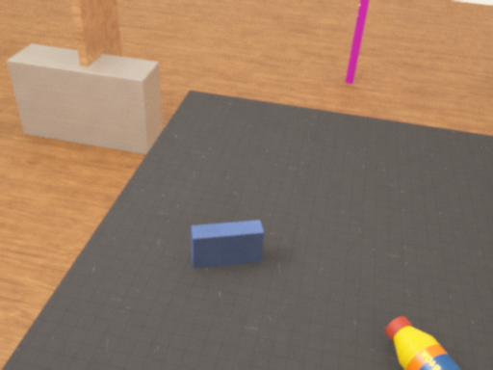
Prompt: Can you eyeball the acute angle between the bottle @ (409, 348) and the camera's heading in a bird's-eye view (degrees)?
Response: 27°

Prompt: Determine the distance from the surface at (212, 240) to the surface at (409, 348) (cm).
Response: 27.2 cm

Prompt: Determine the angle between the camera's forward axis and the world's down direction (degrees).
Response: 53°

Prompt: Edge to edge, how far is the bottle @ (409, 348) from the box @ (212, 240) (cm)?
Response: 19.1 cm

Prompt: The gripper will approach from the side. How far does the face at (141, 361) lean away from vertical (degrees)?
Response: 90°

